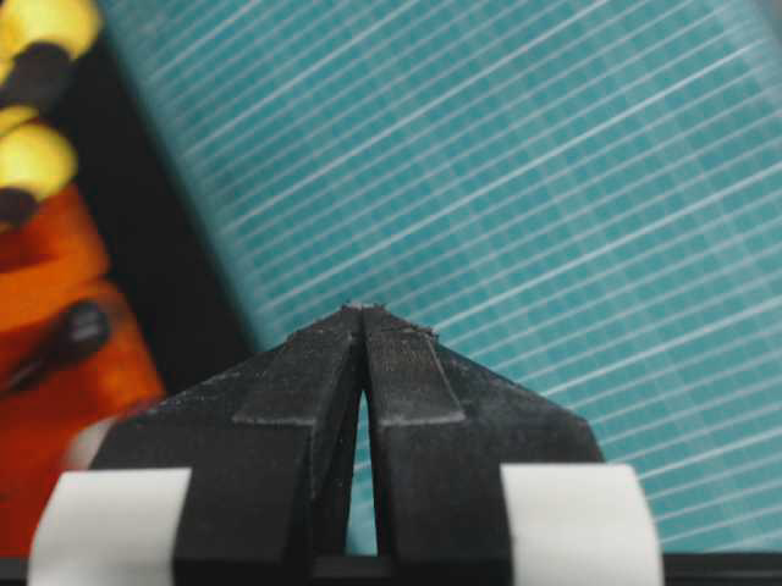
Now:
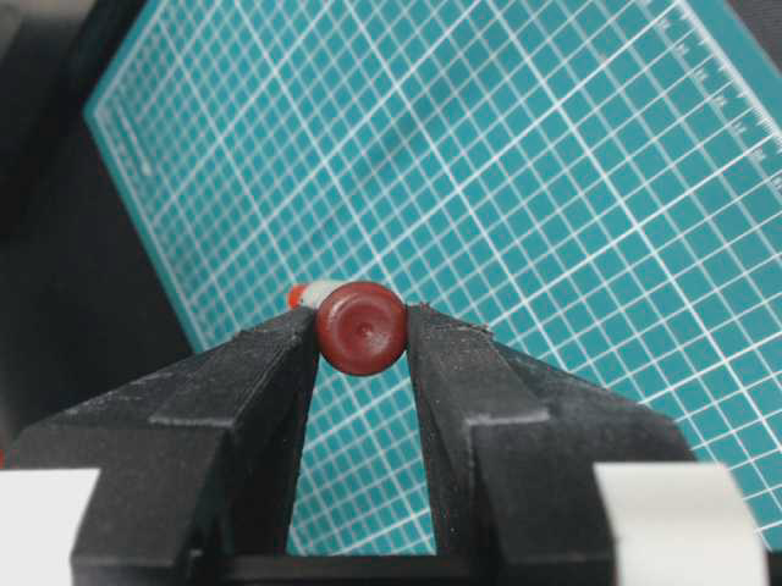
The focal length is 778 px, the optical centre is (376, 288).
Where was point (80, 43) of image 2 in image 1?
out of view
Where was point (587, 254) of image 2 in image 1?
[635, 107]
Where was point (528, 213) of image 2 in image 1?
[589, 71]
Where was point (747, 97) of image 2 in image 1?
out of view
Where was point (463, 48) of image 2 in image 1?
out of view
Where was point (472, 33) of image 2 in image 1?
out of view
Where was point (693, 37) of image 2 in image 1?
out of view
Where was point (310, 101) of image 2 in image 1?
out of view
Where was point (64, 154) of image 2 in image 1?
out of view
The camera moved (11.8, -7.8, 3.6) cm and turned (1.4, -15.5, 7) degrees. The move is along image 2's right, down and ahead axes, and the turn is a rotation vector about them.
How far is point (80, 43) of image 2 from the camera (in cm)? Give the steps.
Same point in image 1: out of view, so can't triangulate
Depth by eye: about 42.0 cm
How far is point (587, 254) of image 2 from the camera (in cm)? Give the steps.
Same point in image 1: (635, 107)
Lens distortion: small
Without the rotation = (635, 107) rotated by (-1.4, 15.5, -7) degrees = (868, 55)
Shift in x = 868 - 587 = 281 px
Pixels from centre = 868 - 376 = 492 px
Depth = (focal length * move right - pixels from centre * move ahead) / shift = (778 * 11.8 - 492 * 3.6) / 281 = (9180.4 - 1771.2) / 281 = 7409.2 / 281 = 26.4 cm
